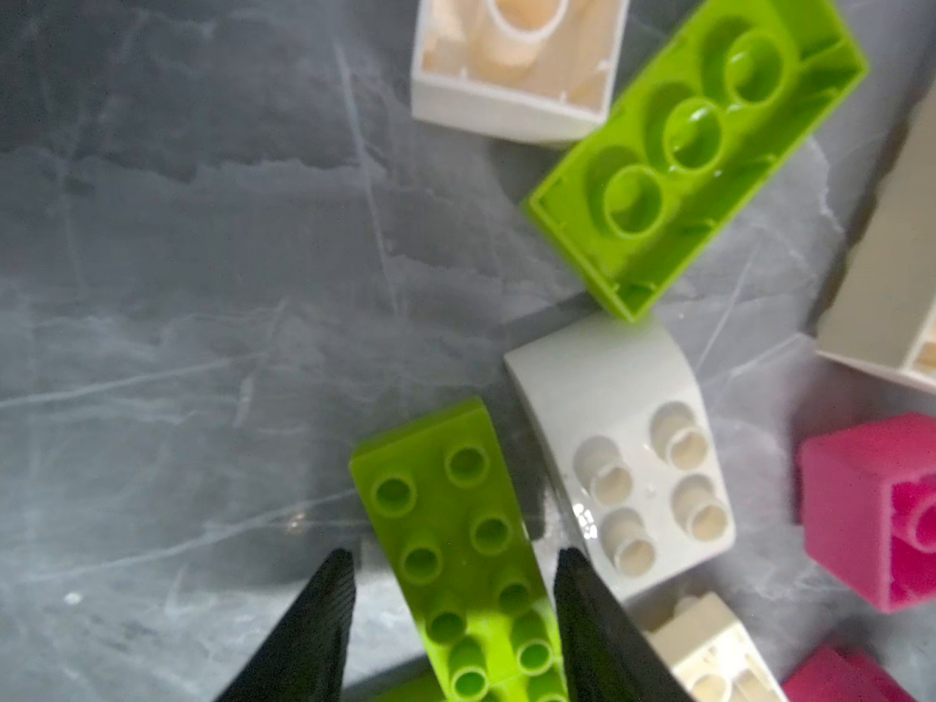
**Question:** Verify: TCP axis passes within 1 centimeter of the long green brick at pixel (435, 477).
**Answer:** no

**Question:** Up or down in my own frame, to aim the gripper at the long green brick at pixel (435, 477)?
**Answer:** Up.

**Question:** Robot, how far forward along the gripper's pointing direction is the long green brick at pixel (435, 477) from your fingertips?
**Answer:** About 0.2 inches.

